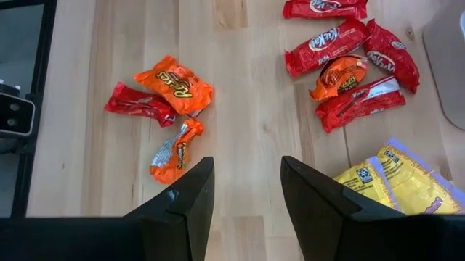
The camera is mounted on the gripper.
Q1. Along the horizontal axis of the image, is the yellow packet at (426, 195) left or right of the orange candy packet at (344, 71)?
A. right B. left
A1. A. right

Q2. Does the orange candy packet at (344, 71) measure wider than 2 in?
A. No B. Yes
A2. A. No

Q3. In the photo, is the orange candy packet at (344, 71) right or left of the red packet at (131, 101)?
A. right B. left
A3. A. right

